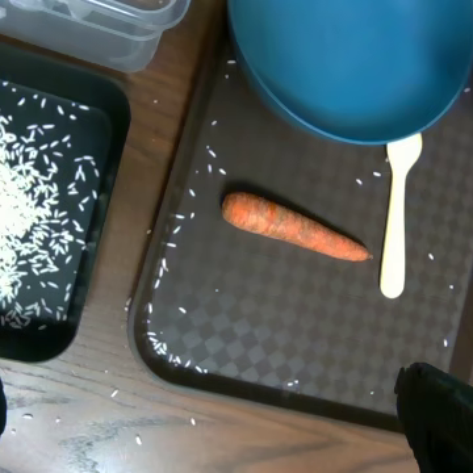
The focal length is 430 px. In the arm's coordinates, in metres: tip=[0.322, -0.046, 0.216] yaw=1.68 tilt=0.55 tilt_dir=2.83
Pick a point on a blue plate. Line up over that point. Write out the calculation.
Blue plate: pixel (356, 65)
Where the gripper would land: (120, 294)
Gap right in the picture ≈ 0.190 m
Gap up in the picture ≈ 0.190 m
Picture right, in the arm's axes = (cos(yaw), sin(yaw)) = (cos(1.68), sin(1.68)) = (-0.109, 0.994)
Picture up, in the arm's axes = (-sin(yaw), cos(yaw)) = (-0.994, -0.109)
Move = gap right · picture right + gap up · picture up = 0.190 · (-0.109, 0.994) + 0.190 · (-0.994, -0.109) = (-0.210, 0.168) m
Goal = tip + move = (0.322, -0.046) + (-0.210, 0.168) = (0.112, 0.122) m
Length of the move = √((-0.210)² + 0.168²) = 0.269 m
Lined up before the move (within 0.02 m)? 0.269 ≥ 0.02, so no
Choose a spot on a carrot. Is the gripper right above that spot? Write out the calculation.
Carrot: pixel (256, 216)
Where the gripper would land: (120, 294)
Gap right in the picture ≈ 0.095 m
Gap up in the picture ≈ 0.058 m
Picture right, in the arm's axes = (cos(yaw), sin(yaw)) = (cos(1.68), sin(1.68)) = (-0.109, 0.994)
Picture up, in the arm's axes = (-sin(yaw), cos(yaw)) = (-0.994, -0.109)
Move = gap right · picture right + gap up · picture up = 0.095 · (-0.109, 0.994) + 0.058 · (-0.994, -0.109) = (-0.068, 0.088) m
Goal = tip + move = (0.322, -0.046) + (-0.068, 0.088) = (0.254, 0.042) m
Length of the move = √((-0.068)² + 0.088²) = 0.111 m
Lined up (within 0.02 m)? 0.111 ≥ 0.02, so no
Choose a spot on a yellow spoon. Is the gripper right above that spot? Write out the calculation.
Yellow spoon: pixel (409, 151)
Where the gripper would land: (120, 294)
Gap right in the picture ≈ 0.238 m
Gap up in the picture ≈ 0.120 m
Picture right, in the arm's axes = (cos(yaw), sin(yaw)) = (cos(1.68), sin(1.68)) = (-0.109, 0.994)
Picture up, in the arm's axes = (-sin(yaw), cos(yaw)) = (-0.994, -0.109)
Move = gap right · picture right + gap up · picture up = 0.238 · (-0.109, 0.994) + 0.120 · (-0.994, -0.109) = (-0.145, 0.223) m
Goal = tip + move = (0.322, -0.046) + (-0.145, 0.223) = (0.177, 0.177) m
Length of the move = √((-0.145)² + 0.223²) = 0.266 m
Lined up (within 0.02 m)? 0.266 ≥ 0.02, so no
